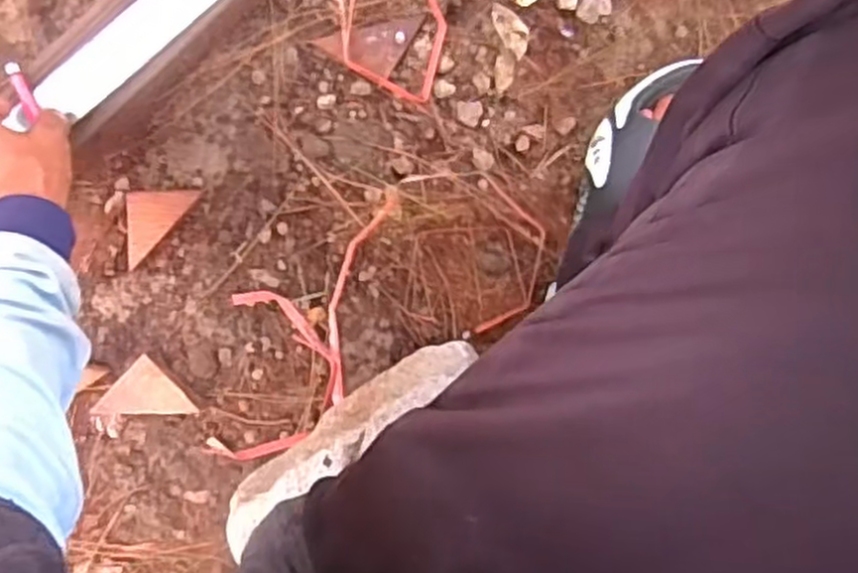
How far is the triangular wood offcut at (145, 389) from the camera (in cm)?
58.5
